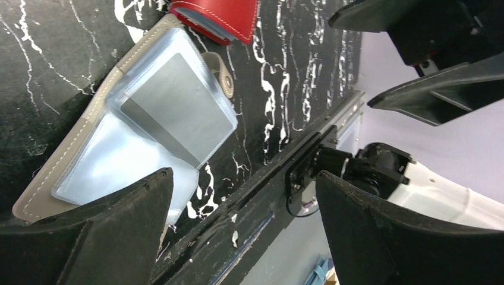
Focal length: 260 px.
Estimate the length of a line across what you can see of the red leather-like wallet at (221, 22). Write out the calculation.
True size ≈ 6.0 cm
Edge pixels: (183, 22), (255, 22)
Size in the image = 255 − 183 = 72 px
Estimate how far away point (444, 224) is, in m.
0.072
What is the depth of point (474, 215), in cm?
33.9
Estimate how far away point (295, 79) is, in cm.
36.7
